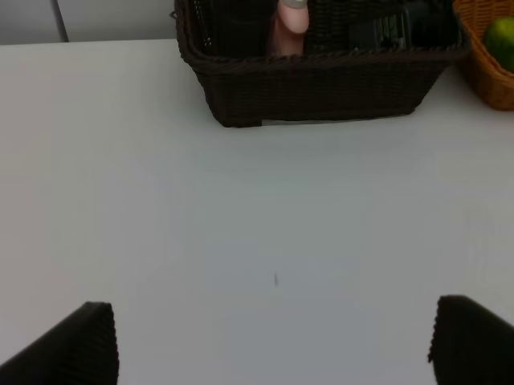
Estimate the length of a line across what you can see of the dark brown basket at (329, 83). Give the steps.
True size ≈ 25.2 cm
Edge pixels: (187, 63), (450, 63)
Size in pixels = 450 − 187 = 263 px
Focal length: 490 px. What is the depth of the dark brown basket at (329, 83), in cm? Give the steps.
Distance from the camera = focal length × true size / size in pixels = 490 × 25.2 / 263 = 47.0 cm
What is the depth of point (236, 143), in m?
0.523
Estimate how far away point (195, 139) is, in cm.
52.3
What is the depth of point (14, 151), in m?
0.498
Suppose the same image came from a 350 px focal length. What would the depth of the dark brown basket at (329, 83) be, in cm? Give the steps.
Distance from the camera = focal length × true size / size in pixels = 350 × 25.2 / 263 = 33.5 cm
